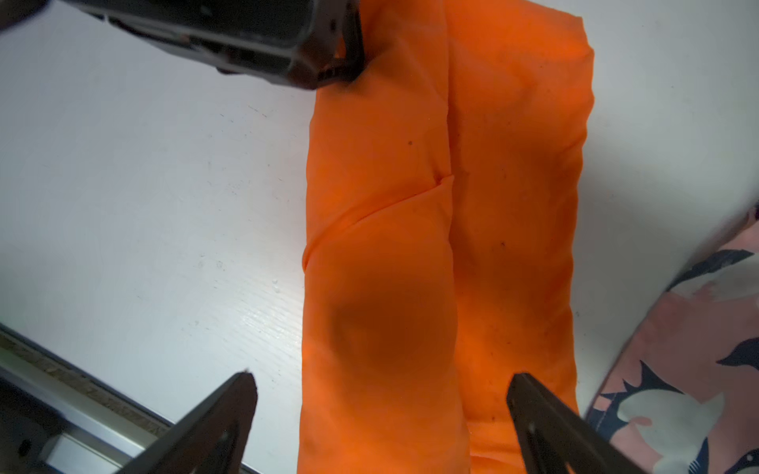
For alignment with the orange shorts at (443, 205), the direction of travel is right.
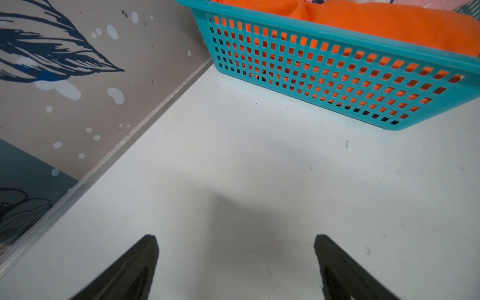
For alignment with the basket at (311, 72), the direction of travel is right.
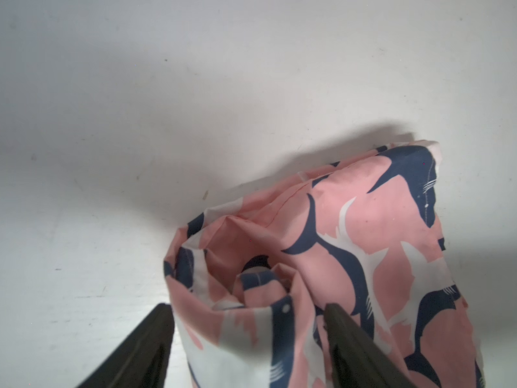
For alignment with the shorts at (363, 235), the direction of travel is right.
